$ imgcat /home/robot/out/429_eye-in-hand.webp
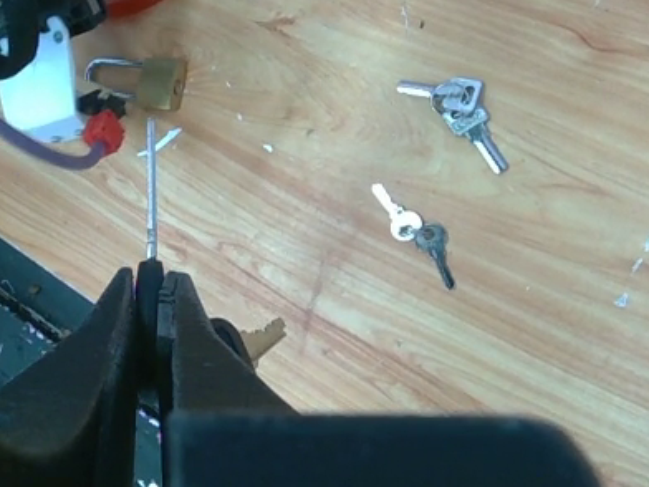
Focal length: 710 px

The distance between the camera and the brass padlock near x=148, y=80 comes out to 41.4 cm.
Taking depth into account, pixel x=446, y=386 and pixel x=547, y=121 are 13.8 cm apart.
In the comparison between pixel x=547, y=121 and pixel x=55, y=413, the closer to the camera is pixel x=55, y=413.
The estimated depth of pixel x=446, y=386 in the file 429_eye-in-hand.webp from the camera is 37.7 cm.
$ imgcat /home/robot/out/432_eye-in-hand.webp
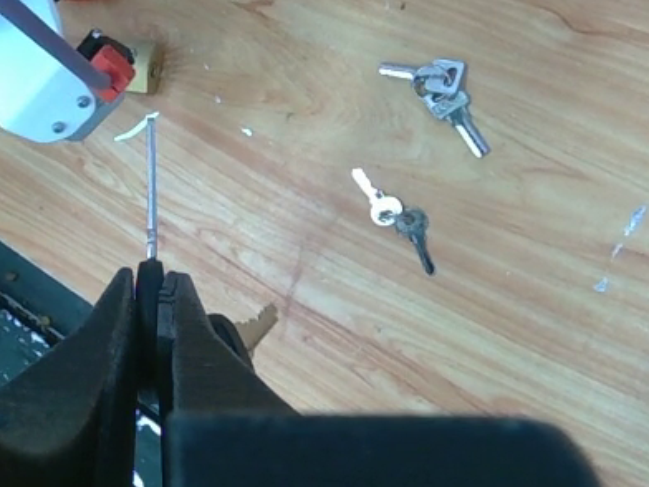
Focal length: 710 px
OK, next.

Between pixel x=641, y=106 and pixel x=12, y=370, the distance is 38.5 cm.
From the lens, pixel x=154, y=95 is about 41.0 cm away.
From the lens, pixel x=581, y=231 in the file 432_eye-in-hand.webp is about 35.3 cm away.
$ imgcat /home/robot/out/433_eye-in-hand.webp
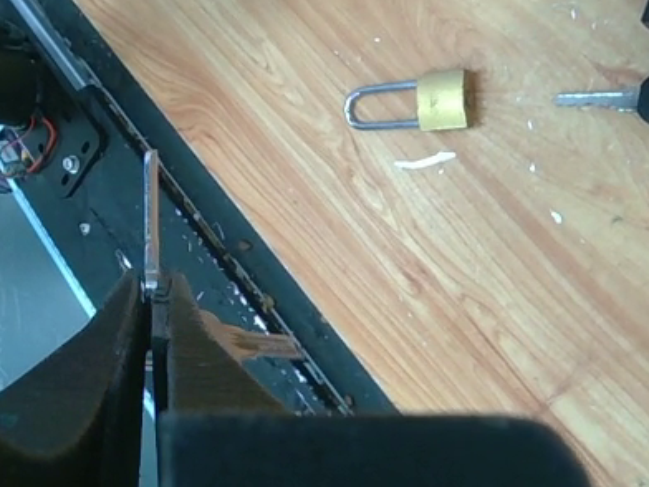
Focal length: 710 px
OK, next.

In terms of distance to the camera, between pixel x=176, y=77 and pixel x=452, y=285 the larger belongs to pixel x=176, y=77.
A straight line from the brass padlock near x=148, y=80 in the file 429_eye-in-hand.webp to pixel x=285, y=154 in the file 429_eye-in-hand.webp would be 9.7 cm long.
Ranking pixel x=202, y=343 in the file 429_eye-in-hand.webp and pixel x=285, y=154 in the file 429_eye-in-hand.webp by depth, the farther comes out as pixel x=285, y=154 in the file 429_eye-in-hand.webp.
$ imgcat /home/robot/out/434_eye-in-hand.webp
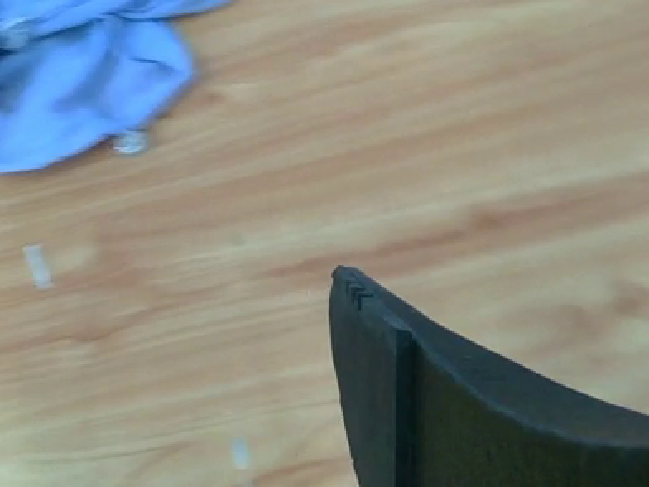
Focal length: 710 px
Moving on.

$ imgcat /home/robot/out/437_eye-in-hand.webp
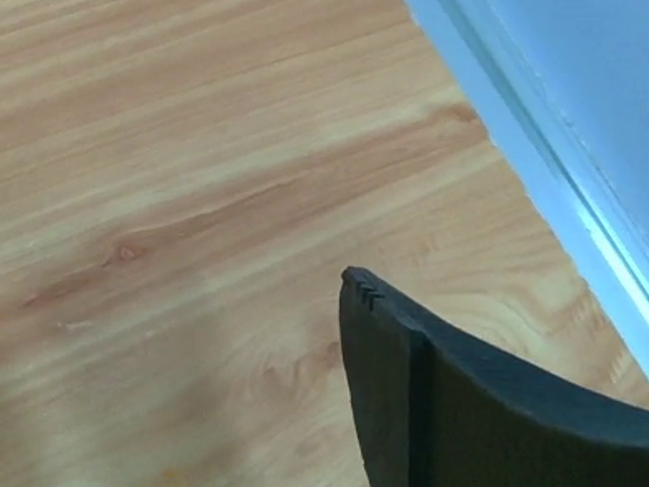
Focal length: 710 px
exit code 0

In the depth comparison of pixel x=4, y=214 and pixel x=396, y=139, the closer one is pixel x=4, y=214.
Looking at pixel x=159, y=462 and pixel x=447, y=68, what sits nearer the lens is pixel x=159, y=462.
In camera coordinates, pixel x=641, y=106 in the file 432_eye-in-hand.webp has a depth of 34.5 cm.
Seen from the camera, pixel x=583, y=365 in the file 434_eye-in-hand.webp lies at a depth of 35.0 cm.
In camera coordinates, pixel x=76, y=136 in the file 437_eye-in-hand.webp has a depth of 21.6 cm.
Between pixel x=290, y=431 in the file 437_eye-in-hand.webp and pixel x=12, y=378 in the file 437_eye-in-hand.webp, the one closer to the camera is pixel x=12, y=378 in the file 437_eye-in-hand.webp.
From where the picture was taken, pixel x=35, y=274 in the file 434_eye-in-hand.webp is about 35.9 cm away.
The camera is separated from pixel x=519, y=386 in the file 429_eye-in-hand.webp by 36.8 cm.
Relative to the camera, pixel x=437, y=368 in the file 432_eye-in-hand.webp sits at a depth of 37.1 cm.
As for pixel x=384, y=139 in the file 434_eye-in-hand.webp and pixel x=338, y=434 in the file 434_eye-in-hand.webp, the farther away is pixel x=384, y=139 in the file 434_eye-in-hand.webp.
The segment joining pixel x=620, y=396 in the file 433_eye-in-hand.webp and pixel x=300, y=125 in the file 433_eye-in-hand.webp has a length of 21.8 cm.
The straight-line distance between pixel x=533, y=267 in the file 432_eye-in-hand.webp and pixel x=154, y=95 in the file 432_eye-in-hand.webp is 22.5 cm.
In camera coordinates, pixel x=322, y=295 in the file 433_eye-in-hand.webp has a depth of 44.2 cm.
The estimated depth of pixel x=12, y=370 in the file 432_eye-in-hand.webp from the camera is 44.3 cm.
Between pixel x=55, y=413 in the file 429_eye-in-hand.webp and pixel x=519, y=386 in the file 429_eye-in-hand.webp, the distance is 32.0 cm.
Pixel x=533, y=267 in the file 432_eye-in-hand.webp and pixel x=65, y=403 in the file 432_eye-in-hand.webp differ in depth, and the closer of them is pixel x=65, y=403 in the file 432_eye-in-hand.webp.
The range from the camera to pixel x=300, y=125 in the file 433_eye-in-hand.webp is 43.6 cm.
